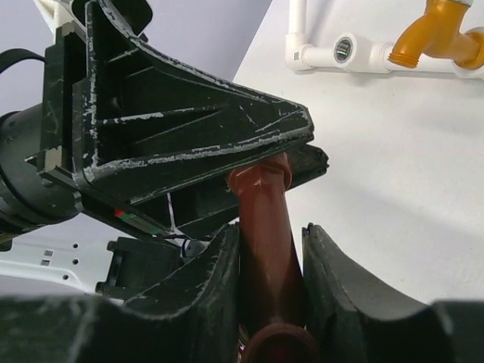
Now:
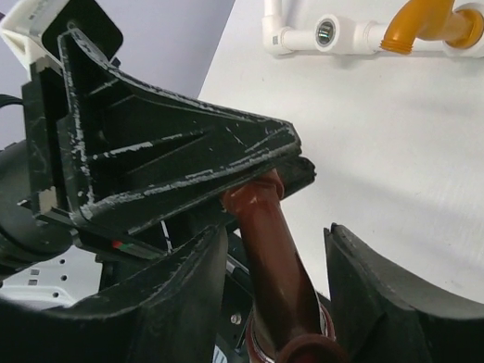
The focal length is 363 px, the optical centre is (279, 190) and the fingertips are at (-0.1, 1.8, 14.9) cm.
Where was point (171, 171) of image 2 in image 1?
[178, 144]
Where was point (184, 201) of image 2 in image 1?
[189, 176]
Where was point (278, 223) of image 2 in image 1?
[278, 211]
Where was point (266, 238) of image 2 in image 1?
[263, 223]
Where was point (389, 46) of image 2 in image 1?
[396, 59]
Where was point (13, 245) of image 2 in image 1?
[21, 205]
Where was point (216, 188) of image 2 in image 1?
[222, 166]
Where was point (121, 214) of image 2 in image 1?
[124, 181]
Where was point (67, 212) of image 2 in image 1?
[70, 173]
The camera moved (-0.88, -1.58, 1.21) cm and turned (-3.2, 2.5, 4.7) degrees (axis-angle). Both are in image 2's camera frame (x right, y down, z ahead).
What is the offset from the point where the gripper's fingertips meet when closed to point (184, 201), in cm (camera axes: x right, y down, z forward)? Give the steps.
Match in image 1: (189, 176)
Lens distortion: small
Without the rotation = (189, 176) rotated by (3.2, -2.5, -4.7) degrees = (170, 164)
Disparity in y = 164 - 201 = -37 px
Pixels from centre = 164 - 190 = -26 px
Depth = (focal length · move down - pixels from centre · move ahead) / disparity = (363 · (-1.58) - (-26) · 1.21) / (-37) = (-573.54 - (-31.46)) / (-37) = -542.08 / (-37) = 14.7 cm
Right of the camera = (x - centre x) · depth / focal length = (184 - 279) · 14.7 / 363 = -3.8 cm
Down from the camera = (y - centre y) · depth / focal length = (201 - 190) · 14.7 / 363 = 0.4 cm
From the fingertips = (right, down, depth) - fingertips = (-3.8, 0.4, 14.7) - (-0.1, 1.8, 14.9) = (-3.7, -1.4, -0.2) cm
Between the fingers? maybe
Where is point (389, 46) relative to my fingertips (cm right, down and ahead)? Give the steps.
Match in image 1: (396, 59)
Lens distortion: small
Without the rotation = (396, 59) rotated by (3.2, -2.5, -4.7) degrees = (369, 29)
Disparity in x = 369 - 389 = -20 px
Pixels from centre = 369 - 279 = 90 px
Depth = (focal length · move right - pixels from centre · move ahead) / disparity = (363 · (-0.88) - 90 · 1.21) / (-20) = (-319.44 - 108.9) / (-20) = -428.34 / (-20) = 21.4 cm
Right of the camera = (x - centre x) · depth / focal length = (389 - 279) · 21.4 / 363 = 6.5 cm
Down from the camera = (y - centre y) · depth / focal length = (46 - 190) · 21.4 / 363 = -8.5 cm
From the fingertips = (right, down, depth) - fingertips = (6.5, -8.5, 21.4) - (-0.1, 1.8, 14.9) = (6.6, -10.3, 6.5) cm
Between the fingers? no
